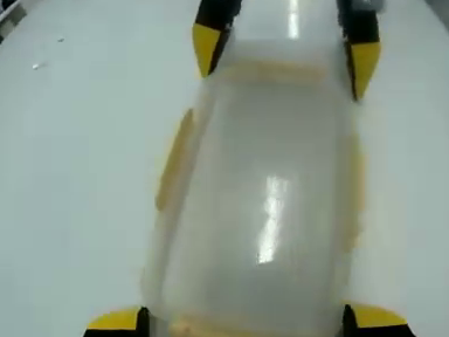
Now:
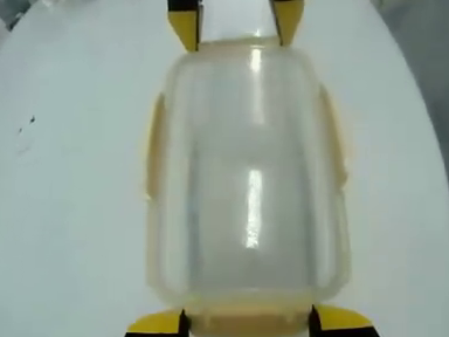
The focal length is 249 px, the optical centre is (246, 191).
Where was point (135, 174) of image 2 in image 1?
[162, 64]
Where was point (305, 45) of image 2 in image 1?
out of view
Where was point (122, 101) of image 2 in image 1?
[162, 15]
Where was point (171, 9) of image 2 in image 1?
moved
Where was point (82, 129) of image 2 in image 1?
[113, 37]
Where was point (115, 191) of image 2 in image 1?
[134, 78]
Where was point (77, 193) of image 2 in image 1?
[90, 85]
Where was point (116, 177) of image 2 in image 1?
[139, 67]
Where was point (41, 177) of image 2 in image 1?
[55, 79]
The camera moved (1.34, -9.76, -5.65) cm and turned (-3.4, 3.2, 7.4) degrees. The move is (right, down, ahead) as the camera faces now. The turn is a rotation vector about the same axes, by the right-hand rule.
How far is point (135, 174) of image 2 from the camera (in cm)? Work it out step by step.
Match in image 1: (162, 64)
Lens distortion: too large to triangulate
Depth by eye ≈ 23.9 cm
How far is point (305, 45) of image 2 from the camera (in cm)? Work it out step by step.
Match in image 1: out of view, so can't triangulate
Depth by eye ≈ 28.1 cm
